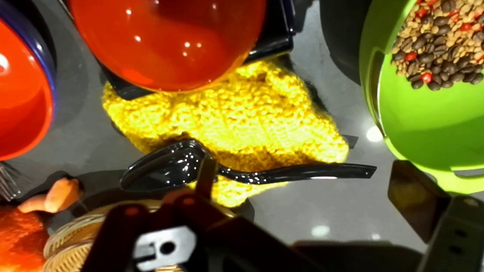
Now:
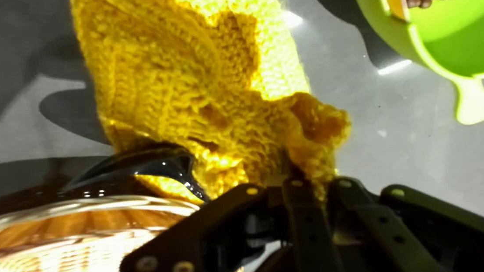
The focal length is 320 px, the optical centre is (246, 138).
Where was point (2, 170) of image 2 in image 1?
[114, 175]
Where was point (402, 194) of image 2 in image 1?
on the gripper
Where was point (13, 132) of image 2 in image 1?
[122, 154]
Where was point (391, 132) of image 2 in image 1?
hidden
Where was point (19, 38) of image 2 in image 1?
hidden
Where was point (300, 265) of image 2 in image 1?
on the gripper
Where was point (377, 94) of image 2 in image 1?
hidden
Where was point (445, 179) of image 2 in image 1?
hidden
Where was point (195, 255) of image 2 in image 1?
on the gripper
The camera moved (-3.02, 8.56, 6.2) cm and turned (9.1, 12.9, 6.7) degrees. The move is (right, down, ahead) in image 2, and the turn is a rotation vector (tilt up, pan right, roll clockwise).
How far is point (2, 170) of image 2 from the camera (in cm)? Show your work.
In image 1: (114, 175)
Lens distortion: small
Corrected for the turn = (114, 175) rotated by (-9.1, -12.9, -6.7) degrees = (22, 260)
Shift in y = 260 - 170 = 90 px
Pixels from centre = 260 - 138 = 122 px
Depth = (focal length * move down - pixels from centre * move ahead) / shift = (320 * 8.56 - 122 * 6.2) / 90 = (2739.2 - 756.4) / 90 = 1982.8 / 90 = 22.0 cm
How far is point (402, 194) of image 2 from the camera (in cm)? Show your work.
In image 1: it moves with the camera, so can't triangulate
Depth ≈ 11.8 cm
